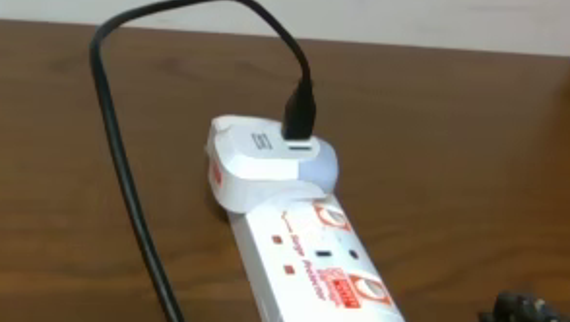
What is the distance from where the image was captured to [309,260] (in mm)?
337

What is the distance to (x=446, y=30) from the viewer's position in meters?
0.710

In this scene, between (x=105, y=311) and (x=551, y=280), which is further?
(x=551, y=280)

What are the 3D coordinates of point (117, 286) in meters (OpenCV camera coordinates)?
(-0.088, 0.066, 0.325)

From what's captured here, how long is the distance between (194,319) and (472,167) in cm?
27.4

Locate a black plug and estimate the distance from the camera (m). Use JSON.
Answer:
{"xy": [297, 113], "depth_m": 0.368}

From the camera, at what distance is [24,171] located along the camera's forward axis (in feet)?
1.270

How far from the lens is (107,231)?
35.8 cm

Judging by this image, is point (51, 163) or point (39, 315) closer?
point (39, 315)

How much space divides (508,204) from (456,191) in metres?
0.035

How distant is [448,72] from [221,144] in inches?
14.64

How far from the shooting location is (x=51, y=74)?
502mm

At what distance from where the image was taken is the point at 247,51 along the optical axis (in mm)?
616

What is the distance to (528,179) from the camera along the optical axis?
51.4cm

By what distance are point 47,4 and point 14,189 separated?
263mm

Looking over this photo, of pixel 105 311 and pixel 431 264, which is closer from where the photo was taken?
pixel 105 311

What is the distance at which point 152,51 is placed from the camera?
1.890ft

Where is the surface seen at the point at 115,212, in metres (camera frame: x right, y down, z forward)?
(-0.103, 0.032, 0.375)
